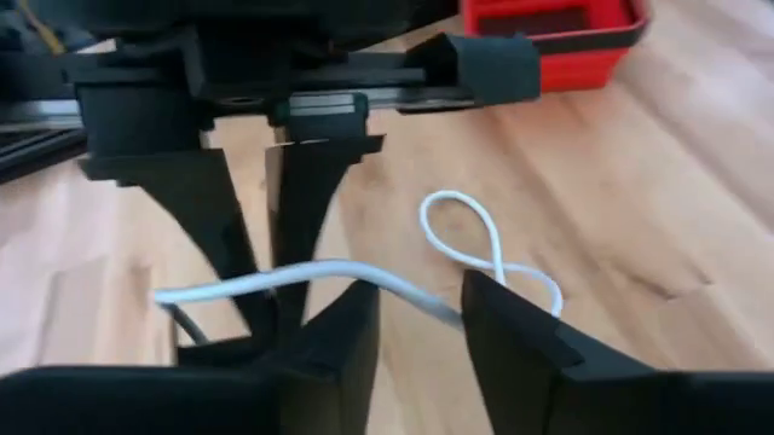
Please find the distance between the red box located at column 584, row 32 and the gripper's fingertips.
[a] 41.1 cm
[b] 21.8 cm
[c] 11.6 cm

b

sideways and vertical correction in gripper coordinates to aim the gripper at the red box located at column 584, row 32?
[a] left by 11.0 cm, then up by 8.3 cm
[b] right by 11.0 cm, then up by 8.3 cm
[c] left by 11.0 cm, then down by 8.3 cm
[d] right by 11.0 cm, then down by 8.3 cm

b

